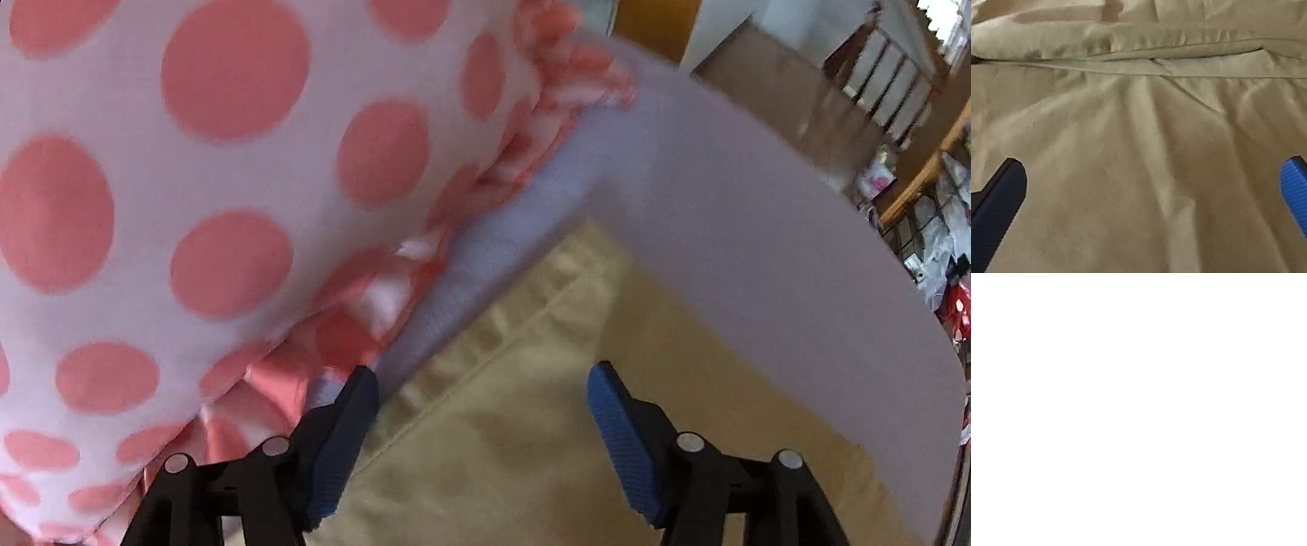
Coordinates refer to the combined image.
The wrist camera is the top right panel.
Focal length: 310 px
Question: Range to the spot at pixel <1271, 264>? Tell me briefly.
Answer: Relative to the camera, the spot at pixel <1271, 264> sits at a depth of 11.9 centimeters.

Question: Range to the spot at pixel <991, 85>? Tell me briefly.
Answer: Relative to the camera, the spot at pixel <991, 85> sits at a depth of 18.8 centimeters.

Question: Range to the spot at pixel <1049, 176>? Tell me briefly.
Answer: Relative to the camera, the spot at pixel <1049, 176> sits at a depth of 15.1 centimeters.

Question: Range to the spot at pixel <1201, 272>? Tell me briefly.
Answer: Relative to the camera, the spot at pixel <1201, 272> sits at a depth of 11.8 centimeters.

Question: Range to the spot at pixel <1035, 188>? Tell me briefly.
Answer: Relative to the camera, the spot at pixel <1035, 188> sits at a depth of 14.6 centimeters.

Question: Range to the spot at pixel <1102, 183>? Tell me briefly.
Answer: Relative to the camera, the spot at pixel <1102, 183> sits at a depth of 15.1 centimeters.

